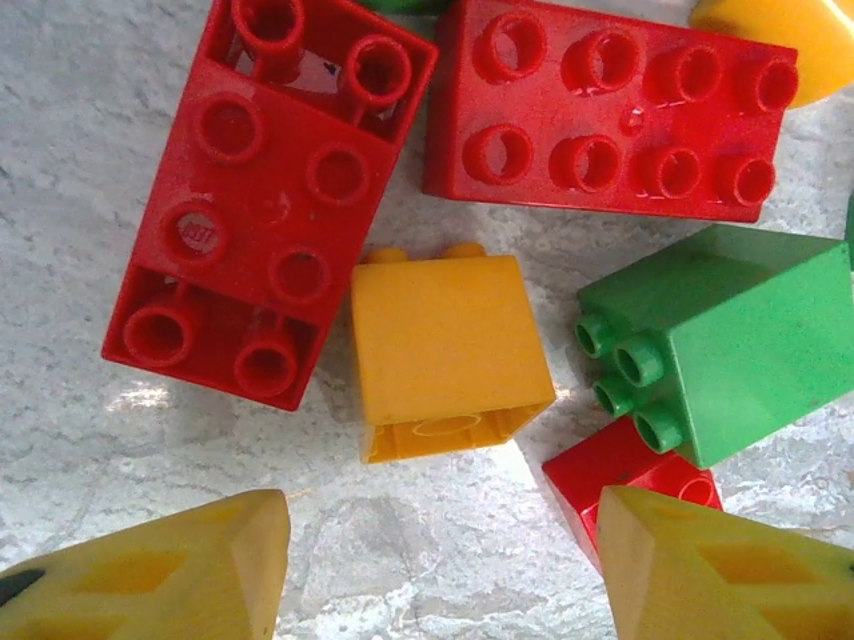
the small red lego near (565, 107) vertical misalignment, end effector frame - Up by 6.6 cm
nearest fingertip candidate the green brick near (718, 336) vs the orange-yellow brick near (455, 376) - The orange-yellow brick
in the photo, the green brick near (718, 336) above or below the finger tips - Above
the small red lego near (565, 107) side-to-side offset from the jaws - Right by 2.0 cm
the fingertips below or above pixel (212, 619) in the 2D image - Above
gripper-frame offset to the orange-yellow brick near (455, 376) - Right by 0.2 cm / up by 2.6 cm / forward by 0.5 cm
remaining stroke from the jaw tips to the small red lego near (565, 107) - 2.4 cm
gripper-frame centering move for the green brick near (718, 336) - Right by 4.9 cm / up by 3.0 cm
